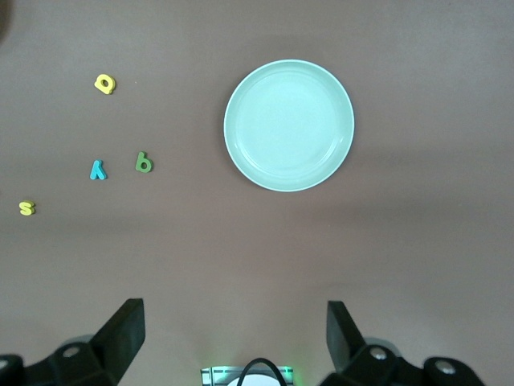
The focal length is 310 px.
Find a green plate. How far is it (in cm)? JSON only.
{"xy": [288, 125], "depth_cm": 49.1}
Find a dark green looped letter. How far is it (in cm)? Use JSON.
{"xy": [144, 162], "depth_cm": 51.5}
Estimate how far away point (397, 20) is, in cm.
44.8
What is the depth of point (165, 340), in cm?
63.7
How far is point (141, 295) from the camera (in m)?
0.601
